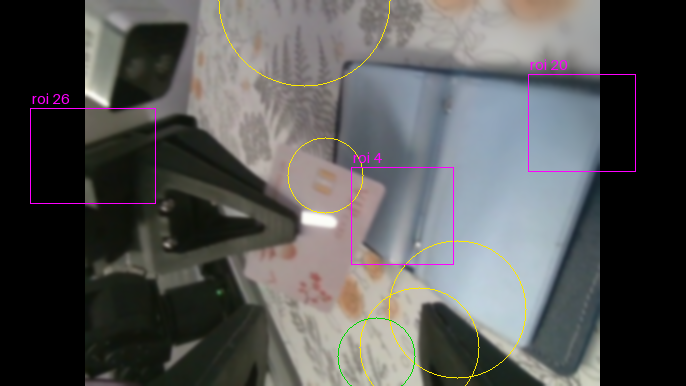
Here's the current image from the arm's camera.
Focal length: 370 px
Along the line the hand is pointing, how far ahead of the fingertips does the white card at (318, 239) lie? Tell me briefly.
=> About 87 millimeters.
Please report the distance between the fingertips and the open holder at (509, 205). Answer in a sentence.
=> Distance is 82 millimeters.
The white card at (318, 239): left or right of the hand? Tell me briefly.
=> Left, that's it.
